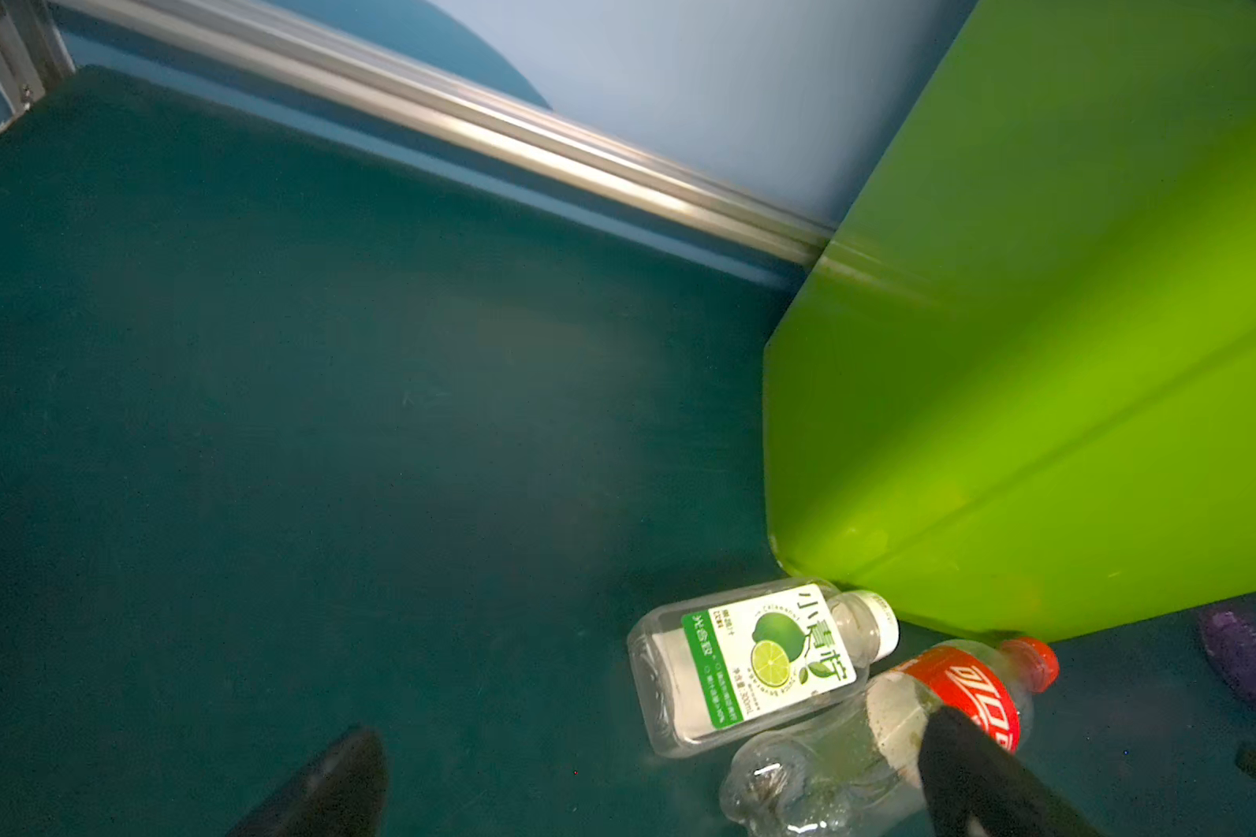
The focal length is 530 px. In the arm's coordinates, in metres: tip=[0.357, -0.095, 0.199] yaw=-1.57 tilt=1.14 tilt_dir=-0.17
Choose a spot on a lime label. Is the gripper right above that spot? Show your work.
Lime label: pixel (758, 668)
Spot straight below the gripper: (493, 807)
Offset right in the picture ≈ 0.115 m
Offset up in the picture ≈ 0.052 m
Picture right, in the arm's axes = (cos(yaw), sin(yaw)) = (cos(-1.57), sin(-1.57)) = (0.001, -1.000)
Picture up, in the arm's axes = (-sin(yaw), cos(yaw)) = (1.000, 0.001)
Move = offset right × picture right + offset up × picture up = 0.115 × (0.001, -1.000) + 0.052 × (1.000, 0.001) = (0.052, -0.115) m
Goal = tip + move = (0.357, -0.095) + (0.052, -0.115) = (0.409, -0.210) m
Distance to move = √(0.052² + (-0.115)²) = 0.126 m
Lined up (within 0.02 m)? 0.126 ≥ 0.02, so no
